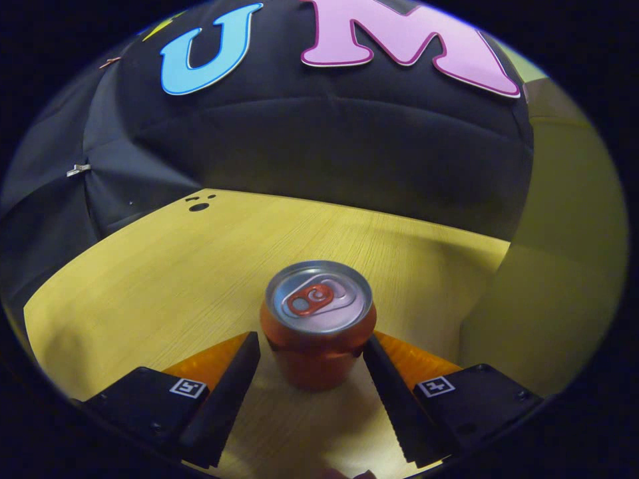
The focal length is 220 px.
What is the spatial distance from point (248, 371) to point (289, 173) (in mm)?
426

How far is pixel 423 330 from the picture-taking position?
18.7cm

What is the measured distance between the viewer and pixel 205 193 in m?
0.57

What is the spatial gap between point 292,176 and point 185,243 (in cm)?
27.1

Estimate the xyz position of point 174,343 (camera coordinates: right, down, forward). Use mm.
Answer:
(-145, 118, 153)

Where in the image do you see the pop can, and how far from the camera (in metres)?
(317,322), 0.084 metres

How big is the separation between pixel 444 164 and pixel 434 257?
0.18 m

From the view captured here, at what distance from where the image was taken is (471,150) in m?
0.26

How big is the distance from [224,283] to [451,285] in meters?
0.30

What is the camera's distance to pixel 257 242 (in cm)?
33.4

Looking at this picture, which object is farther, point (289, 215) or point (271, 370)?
point (289, 215)

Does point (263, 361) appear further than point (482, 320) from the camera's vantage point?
No

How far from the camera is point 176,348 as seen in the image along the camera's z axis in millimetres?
149

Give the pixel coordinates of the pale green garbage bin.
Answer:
(556, 267)

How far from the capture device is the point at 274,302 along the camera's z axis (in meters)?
0.09

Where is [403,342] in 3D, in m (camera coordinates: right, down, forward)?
(0.054, 0.074, 0.114)

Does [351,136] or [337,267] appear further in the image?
[351,136]

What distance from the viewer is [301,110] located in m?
0.31

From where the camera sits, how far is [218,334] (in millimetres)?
175
